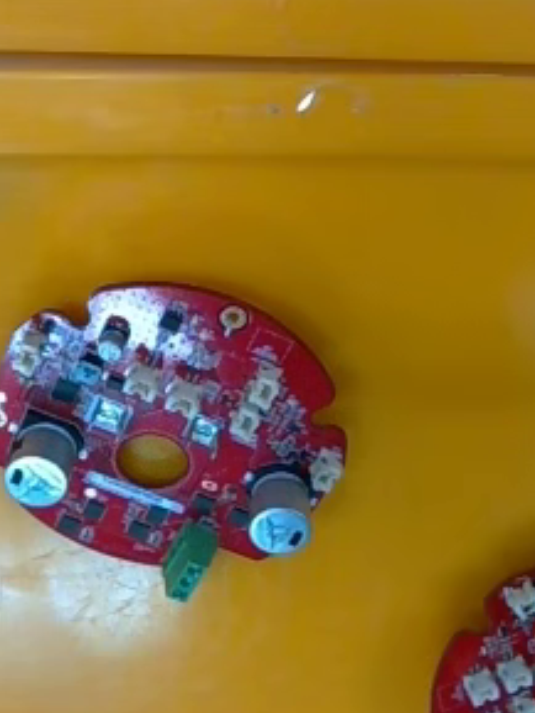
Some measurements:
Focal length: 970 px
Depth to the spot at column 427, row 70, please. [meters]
~0.167m
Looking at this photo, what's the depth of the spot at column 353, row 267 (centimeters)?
~24.5cm
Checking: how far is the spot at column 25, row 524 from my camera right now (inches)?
~10.8in
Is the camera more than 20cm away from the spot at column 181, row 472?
yes
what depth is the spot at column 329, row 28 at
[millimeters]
~160mm
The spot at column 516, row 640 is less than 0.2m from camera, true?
no
